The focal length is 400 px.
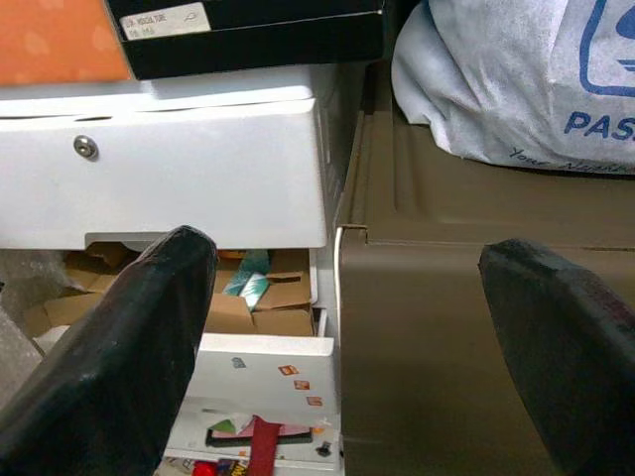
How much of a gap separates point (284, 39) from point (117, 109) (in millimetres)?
167

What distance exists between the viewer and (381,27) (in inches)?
10.70

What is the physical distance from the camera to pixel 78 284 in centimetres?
54.7

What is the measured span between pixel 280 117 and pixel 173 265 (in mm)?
262

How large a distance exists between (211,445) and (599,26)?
0.844 metres

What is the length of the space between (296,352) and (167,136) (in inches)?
11.11

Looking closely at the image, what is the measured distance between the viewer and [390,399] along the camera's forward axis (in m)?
0.228

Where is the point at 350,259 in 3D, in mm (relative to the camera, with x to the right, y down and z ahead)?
(16, 12, 200)

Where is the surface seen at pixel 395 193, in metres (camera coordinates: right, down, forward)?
(0.048, -0.025, 0.250)

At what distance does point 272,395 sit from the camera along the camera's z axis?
538mm

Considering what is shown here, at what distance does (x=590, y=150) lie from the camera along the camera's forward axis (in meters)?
0.253

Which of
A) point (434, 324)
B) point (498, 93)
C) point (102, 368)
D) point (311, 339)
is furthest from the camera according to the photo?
point (311, 339)

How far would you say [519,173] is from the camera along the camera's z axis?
281 mm

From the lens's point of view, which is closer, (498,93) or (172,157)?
(498,93)

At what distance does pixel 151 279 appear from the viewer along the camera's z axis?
68mm

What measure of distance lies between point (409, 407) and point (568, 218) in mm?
142

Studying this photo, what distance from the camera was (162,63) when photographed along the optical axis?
308mm

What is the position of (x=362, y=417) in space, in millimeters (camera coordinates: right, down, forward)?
(26, 107, 236)

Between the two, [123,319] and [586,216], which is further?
[586,216]

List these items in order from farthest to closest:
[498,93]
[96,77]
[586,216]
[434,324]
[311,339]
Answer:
[311,339]
[96,77]
[498,93]
[586,216]
[434,324]

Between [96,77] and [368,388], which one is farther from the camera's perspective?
[96,77]

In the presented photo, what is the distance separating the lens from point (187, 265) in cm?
7.8

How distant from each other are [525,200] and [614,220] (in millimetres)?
47
